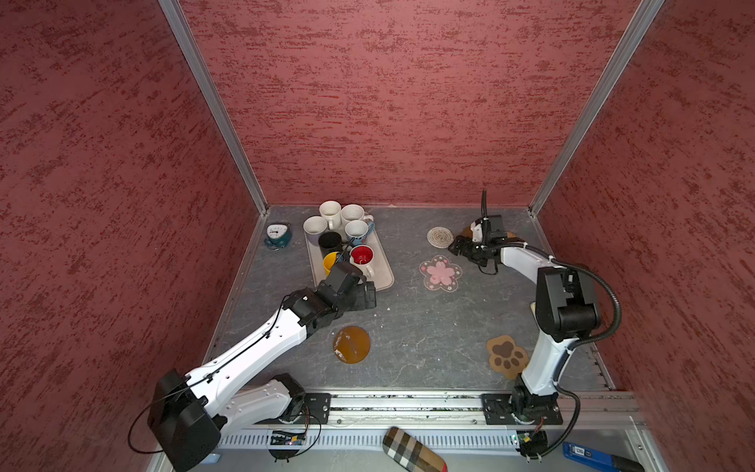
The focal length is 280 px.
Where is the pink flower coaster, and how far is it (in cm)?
(439, 273), 103.1 cm
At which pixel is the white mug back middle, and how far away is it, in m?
(331, 210), 1.124 m
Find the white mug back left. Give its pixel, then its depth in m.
(314, 225), 1.078 m
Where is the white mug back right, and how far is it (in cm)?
(350, 212), 113.2 cm
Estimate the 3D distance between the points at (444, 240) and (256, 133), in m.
0.795
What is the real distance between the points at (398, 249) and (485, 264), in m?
0.328
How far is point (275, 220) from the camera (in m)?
1.205
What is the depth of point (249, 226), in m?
1.181
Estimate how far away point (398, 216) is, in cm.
121.4
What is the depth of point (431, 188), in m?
1.190
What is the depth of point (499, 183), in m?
1.172
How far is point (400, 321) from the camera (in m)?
0.921
